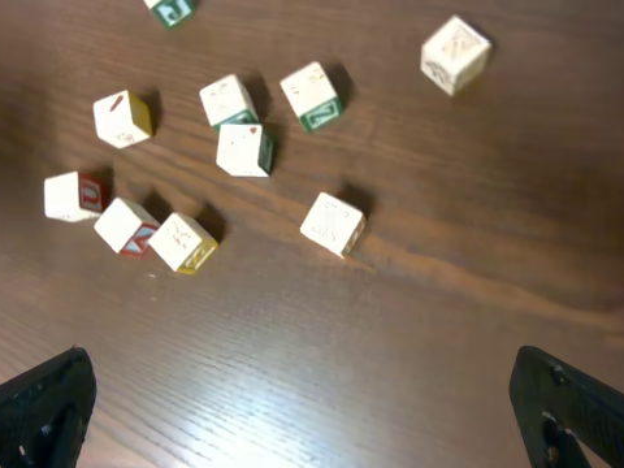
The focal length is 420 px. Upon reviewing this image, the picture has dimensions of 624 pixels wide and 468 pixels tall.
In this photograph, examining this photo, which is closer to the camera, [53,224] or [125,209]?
[125,209]

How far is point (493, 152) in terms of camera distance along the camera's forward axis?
0.284m

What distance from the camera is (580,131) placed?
27.5 cm

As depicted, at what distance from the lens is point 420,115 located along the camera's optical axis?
297 mm

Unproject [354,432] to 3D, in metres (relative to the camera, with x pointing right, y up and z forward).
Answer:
(0.027, -0.127, 0.271)

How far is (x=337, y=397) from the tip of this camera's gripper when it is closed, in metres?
0.197

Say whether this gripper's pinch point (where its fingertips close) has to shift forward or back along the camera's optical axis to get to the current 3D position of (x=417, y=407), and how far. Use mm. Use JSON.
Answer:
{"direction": "forward", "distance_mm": 172}

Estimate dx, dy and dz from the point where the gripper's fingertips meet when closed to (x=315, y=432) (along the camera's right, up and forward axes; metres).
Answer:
(0.006, -0.095, 0.181)

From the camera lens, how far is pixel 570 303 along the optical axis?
260mm

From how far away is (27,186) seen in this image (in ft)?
1.161

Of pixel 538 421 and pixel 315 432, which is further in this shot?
pixel 315 432

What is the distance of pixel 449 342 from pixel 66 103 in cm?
36.6

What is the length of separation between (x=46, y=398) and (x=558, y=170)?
0.295 m

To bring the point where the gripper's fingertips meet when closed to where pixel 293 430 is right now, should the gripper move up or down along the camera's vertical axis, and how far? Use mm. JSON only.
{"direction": "down", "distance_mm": 96}

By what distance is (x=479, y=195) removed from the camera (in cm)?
28.1

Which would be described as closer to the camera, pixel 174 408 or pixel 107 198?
pixel 174 408

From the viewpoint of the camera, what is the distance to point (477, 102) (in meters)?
0.291

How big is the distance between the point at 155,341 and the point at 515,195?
27.0 cm

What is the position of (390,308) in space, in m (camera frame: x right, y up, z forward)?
(0.051, -0.049, 0.280)

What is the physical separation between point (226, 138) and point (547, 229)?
218 millimetres

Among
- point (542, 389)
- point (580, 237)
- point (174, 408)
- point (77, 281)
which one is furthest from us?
point (77, 281)

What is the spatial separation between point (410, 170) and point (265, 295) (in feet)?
0.435

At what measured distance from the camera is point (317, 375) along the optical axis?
0.282 metres

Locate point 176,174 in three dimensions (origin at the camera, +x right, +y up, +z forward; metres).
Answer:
(-0.107, 0.047, 0.327)

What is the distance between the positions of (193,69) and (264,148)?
10.9cm

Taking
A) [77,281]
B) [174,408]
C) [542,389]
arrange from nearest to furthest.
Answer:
[542,389]
[174,408]
[77,281]

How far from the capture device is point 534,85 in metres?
0.286
